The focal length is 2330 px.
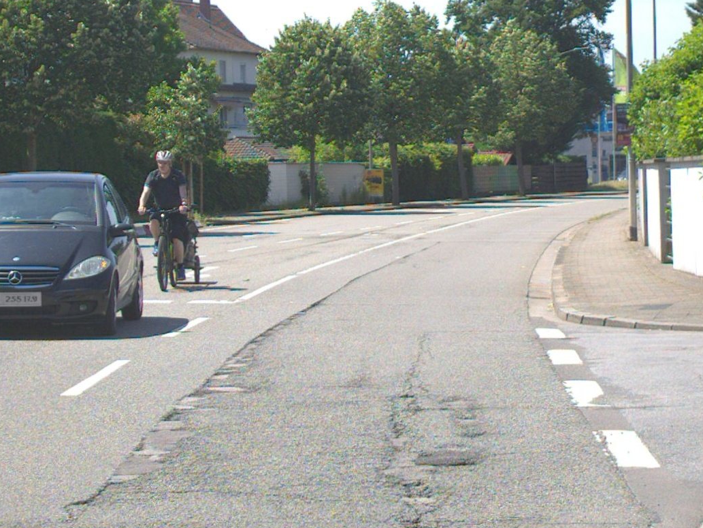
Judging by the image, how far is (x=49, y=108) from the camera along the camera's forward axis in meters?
61.9

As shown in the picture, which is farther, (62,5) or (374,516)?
(62,5)

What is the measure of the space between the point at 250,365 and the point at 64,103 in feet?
143

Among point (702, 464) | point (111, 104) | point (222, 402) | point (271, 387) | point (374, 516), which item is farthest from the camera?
point (111, 104)

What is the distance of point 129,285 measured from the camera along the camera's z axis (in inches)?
863

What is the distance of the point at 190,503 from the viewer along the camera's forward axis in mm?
11004

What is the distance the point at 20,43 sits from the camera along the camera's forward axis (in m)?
62.5

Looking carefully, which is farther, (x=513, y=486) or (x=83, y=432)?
(x=83, y=432)

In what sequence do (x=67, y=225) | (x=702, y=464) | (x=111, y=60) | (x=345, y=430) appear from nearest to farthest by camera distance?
(x=702, y=464) < (x=345, y=430) < (x=67, y=225) < (x=111, y=60)

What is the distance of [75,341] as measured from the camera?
2146 cm

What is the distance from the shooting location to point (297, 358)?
19366 millimetres

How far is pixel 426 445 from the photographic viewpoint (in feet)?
43.2

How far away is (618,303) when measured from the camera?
26417 millimetres

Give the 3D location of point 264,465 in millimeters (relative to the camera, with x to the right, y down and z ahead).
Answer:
(-470, 1075, 12566)

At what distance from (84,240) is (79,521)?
11.8 meters

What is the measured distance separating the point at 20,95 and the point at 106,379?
45524mm

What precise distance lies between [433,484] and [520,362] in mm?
6914

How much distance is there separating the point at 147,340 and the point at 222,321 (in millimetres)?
3039

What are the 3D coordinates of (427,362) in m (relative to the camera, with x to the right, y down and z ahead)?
(0.61, 0.78, 18.75)

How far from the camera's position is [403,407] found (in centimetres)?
1529

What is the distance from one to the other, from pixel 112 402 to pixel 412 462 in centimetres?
378

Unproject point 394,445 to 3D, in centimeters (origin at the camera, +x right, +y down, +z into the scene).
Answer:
(24, 102, 1319)

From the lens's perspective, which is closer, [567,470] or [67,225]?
[567,470]
